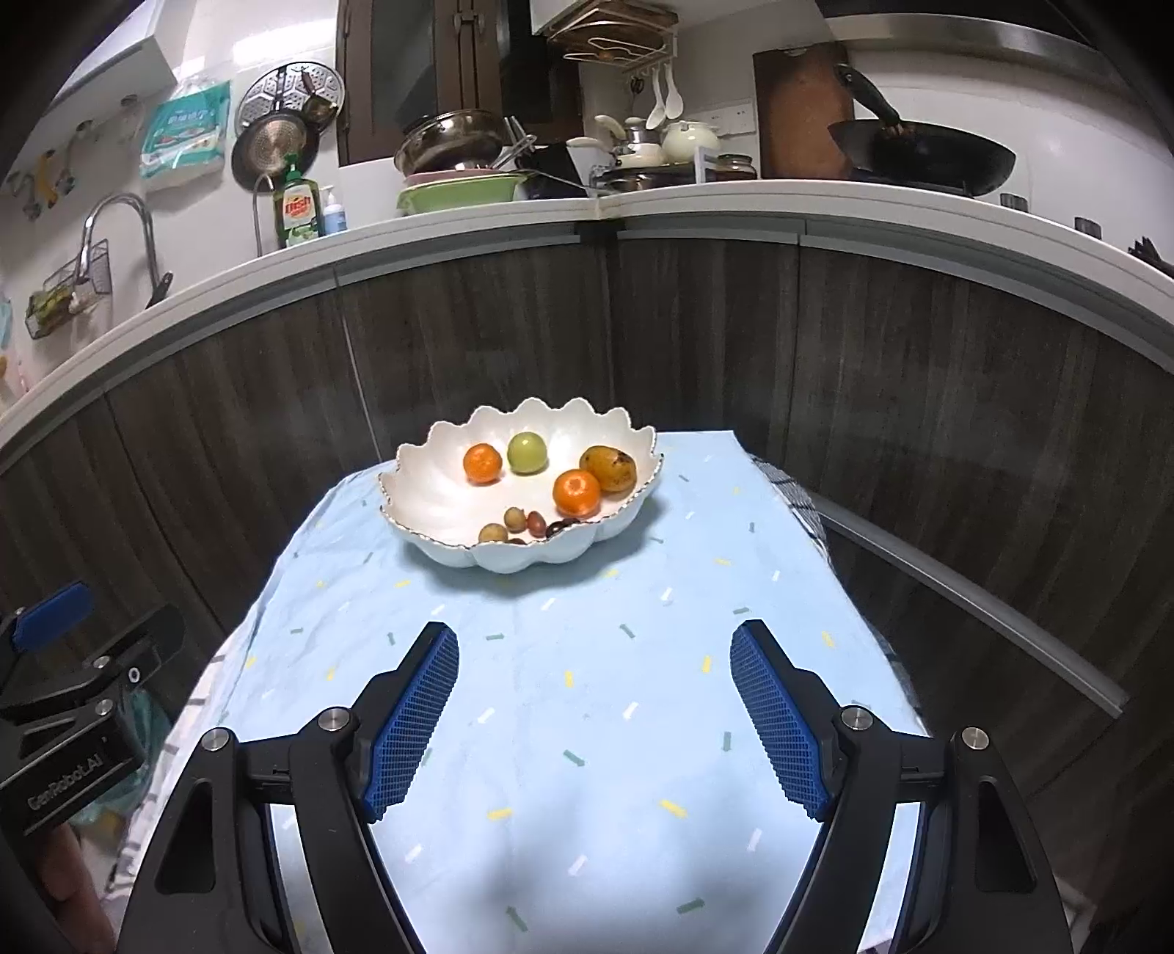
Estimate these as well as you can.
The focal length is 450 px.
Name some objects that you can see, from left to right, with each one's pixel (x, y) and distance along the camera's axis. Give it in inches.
1. green dish soap bottle: [298, 211]; 26.2 in
2. white scalloped bowl: [429, 501]; 18.3 in
3. stainless steel bowl: [464, 138]; 27.6 in
4. green round fruit: [527, 452]; 19.8 in

